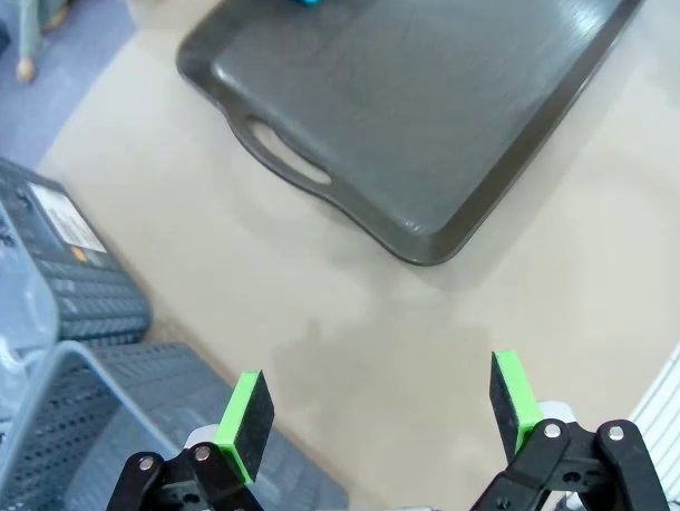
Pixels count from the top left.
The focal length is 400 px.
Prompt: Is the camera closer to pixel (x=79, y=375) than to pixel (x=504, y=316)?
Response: Yes.

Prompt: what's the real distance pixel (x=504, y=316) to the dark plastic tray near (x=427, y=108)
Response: 16.9cm.

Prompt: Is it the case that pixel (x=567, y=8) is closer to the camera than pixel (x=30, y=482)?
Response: No.

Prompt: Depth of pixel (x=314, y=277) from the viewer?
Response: 30.5cm.

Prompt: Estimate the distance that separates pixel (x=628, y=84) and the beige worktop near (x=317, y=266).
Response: 32.4cm.

